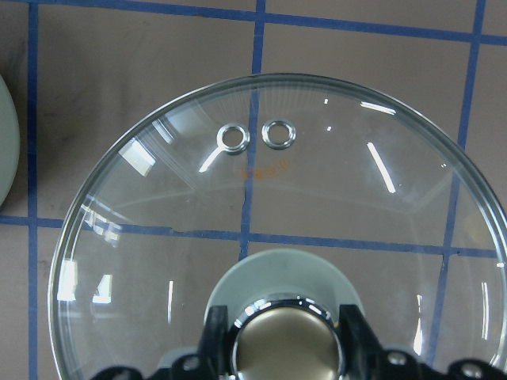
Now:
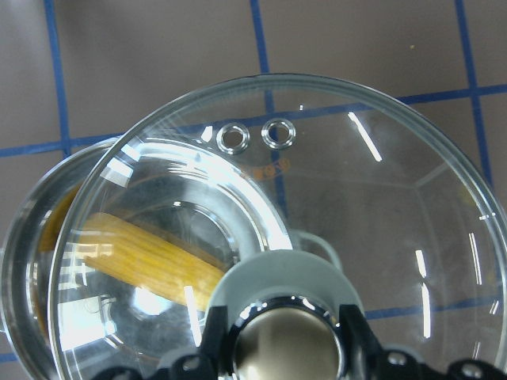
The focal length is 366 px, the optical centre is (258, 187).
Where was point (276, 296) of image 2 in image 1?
moved
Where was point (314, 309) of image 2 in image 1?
moved
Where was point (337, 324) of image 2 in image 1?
moved
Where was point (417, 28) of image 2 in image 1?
out of view
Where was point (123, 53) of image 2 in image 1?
out of view
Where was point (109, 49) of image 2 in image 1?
out of view
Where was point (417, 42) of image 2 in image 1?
out of view
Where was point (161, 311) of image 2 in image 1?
out of view
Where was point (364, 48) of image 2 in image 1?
out of view
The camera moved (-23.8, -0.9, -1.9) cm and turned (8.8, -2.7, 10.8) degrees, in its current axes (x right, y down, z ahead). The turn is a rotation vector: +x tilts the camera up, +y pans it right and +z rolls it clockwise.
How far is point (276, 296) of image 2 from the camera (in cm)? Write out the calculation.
Match in image 1: it moved, so can't triangulate
Depth ≈ 14.3 cm
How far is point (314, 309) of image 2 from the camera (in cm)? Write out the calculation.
Match in image 1: it moved, so can't triangulate
Depth ≈ 13.8 cm
